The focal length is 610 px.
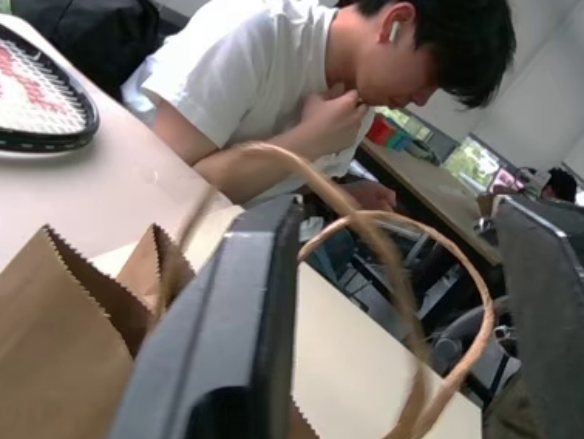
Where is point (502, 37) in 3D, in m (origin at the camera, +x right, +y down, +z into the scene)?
(0.299, -0.258, 0.833)

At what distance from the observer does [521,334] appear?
89mm

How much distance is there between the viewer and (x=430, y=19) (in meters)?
0.828

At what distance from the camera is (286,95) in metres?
0.942

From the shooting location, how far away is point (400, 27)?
84.5 cm

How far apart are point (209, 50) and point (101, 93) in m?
0.160

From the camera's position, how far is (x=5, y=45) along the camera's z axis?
2.319 feet

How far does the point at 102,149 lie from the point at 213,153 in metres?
0.255

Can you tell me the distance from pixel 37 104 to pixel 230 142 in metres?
0.359

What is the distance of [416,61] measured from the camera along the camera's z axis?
0.853 meters

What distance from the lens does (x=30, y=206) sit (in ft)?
1.612

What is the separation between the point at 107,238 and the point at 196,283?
0.472 meters

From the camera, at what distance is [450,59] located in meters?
0.839

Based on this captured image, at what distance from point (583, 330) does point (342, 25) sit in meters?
0.897

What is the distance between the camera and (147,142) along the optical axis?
79.7 centimetres

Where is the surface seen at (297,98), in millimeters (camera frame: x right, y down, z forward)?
(9, -190, 955)

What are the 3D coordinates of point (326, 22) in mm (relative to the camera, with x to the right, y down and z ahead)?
(53, -302, 922)
